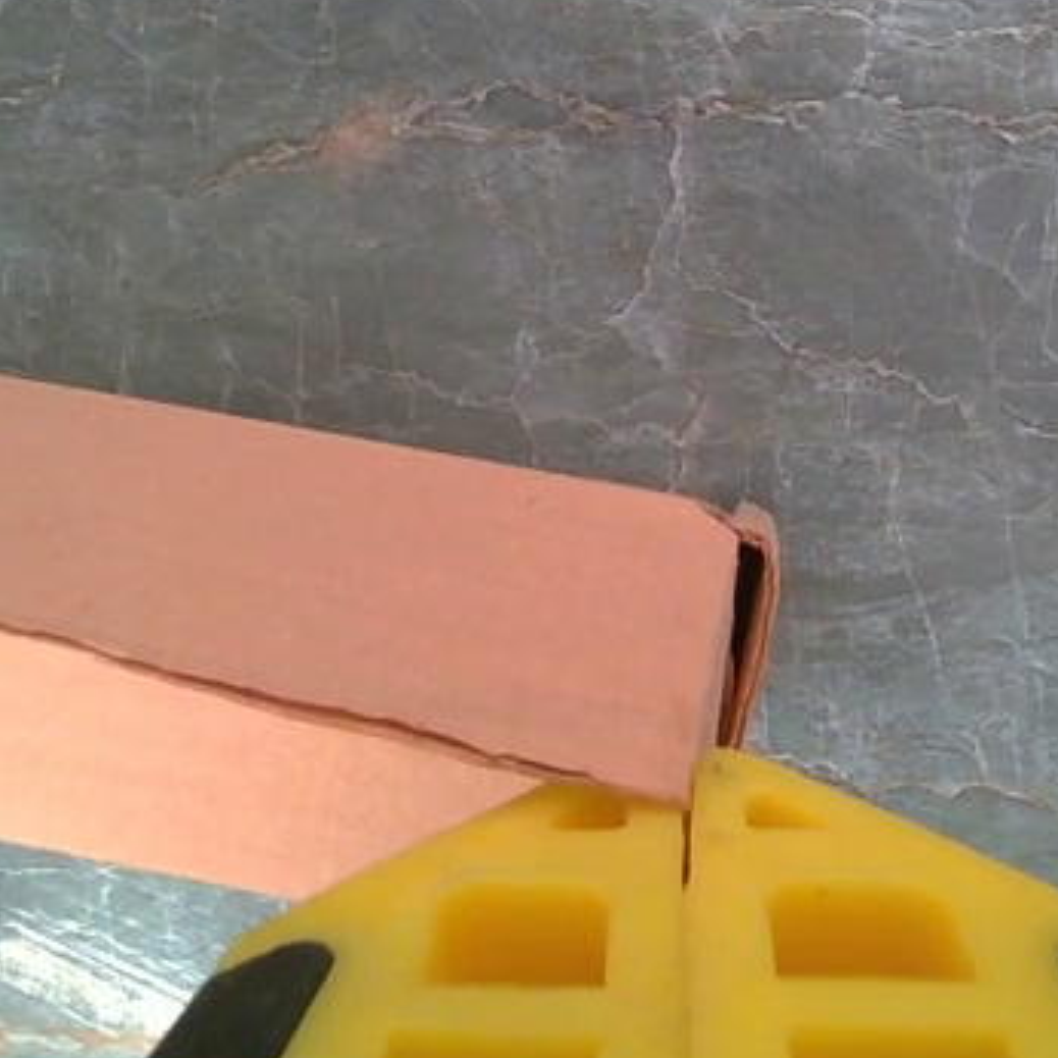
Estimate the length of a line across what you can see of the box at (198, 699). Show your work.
Actual span ≈ 4.1 cm
Edge pixels: (169, 869), (247, 423)
Span in the image = √((247 − 169)² + (869 − 423)²) = 453 px
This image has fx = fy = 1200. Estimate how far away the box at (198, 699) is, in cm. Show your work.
Distance from the camera = focal length × actual span / span in the image = 1200 × 4.1 / 453 = 10.9 cm
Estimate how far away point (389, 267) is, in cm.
22.6
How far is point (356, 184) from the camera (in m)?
0.228
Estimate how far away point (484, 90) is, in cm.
22.8
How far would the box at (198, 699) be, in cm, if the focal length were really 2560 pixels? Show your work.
Distance from the camera = focal length × actual span / span in the image = 2560 × 4.1 / 453 = 23.2 cm
